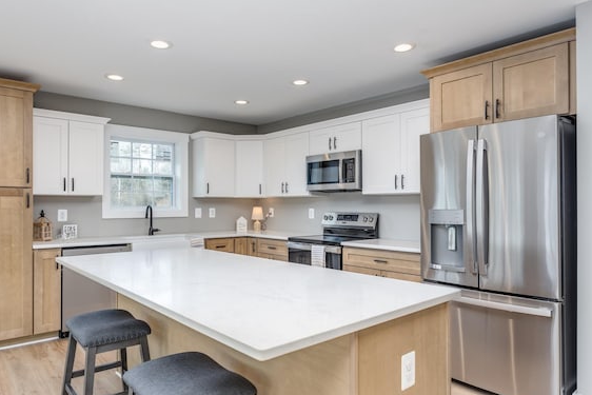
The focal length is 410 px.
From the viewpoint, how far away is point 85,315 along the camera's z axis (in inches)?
89.8

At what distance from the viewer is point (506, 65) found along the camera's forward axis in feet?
9.16

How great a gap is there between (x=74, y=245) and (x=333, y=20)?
2957 mm

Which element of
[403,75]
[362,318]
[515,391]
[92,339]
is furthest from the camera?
[403,75]

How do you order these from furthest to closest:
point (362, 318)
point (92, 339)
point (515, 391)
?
point (515, 391) → point (92, 339) → point (362, 318)

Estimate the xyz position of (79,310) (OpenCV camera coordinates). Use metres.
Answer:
(-2.01, 1.05, 3.76)

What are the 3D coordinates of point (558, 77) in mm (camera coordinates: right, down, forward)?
(1586, -724, 2556)

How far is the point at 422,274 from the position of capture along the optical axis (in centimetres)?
298

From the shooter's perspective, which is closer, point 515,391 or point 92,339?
point 92,339

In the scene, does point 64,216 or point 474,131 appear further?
point 64,216

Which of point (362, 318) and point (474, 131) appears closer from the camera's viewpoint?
point (362, 318)

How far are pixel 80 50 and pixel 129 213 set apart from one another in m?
2.12

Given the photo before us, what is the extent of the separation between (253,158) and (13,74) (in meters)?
2.69

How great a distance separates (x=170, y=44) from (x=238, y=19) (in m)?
0.67

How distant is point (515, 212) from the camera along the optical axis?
2514mm

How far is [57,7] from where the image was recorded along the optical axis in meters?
2.39

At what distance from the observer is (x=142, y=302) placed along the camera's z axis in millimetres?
1579

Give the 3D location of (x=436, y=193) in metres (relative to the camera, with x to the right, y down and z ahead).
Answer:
(0.98, -0.03, 2.91)

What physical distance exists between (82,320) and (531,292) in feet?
8.40

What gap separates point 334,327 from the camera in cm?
120

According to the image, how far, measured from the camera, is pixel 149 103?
15.2ft

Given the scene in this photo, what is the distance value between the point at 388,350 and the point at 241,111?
403cm

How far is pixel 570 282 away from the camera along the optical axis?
2424mm
